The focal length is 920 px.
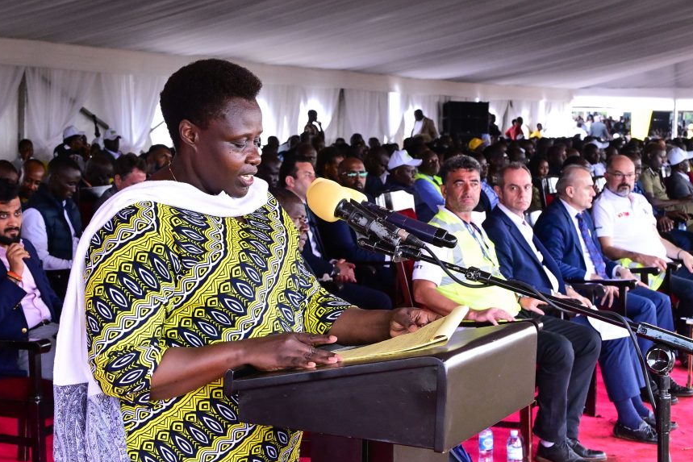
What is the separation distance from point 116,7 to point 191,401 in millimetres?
9311

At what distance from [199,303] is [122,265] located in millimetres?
152

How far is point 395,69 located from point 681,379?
14.0m

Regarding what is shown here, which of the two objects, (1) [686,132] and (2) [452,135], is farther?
(1) [686,132]

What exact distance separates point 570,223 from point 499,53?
13.4 metres

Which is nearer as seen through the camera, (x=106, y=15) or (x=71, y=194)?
(x=71, y=194)

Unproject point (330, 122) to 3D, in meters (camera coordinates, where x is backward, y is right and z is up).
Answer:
(-18.07, -0.32, 2.12)

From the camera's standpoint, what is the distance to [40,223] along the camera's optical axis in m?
4.96

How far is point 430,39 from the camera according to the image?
1524cm

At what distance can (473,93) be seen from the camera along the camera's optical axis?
22.6 metres

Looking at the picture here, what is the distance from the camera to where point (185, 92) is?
162cm

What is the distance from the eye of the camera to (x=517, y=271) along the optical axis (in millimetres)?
4196

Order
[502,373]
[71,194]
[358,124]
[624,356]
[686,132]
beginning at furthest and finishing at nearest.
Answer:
1. [686,132]
2. [358,124]
3. [71,194]
4. [624,356]
5. [502,373]

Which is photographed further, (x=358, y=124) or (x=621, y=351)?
(x=358, y=124)

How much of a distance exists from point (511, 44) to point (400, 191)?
37.4ft

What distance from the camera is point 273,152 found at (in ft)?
26.5

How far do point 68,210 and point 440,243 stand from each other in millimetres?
3974

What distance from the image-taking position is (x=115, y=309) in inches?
57.1

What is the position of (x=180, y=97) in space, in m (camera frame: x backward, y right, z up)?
(-1.62, -0.29, 0.24)

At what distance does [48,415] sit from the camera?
10.4 feet

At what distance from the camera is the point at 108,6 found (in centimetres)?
1007

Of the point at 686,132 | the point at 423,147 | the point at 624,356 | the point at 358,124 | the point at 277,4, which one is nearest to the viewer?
the point at 624,356

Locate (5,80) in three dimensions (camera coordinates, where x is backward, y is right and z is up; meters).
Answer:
(-11.73, -4.39, 1.94)
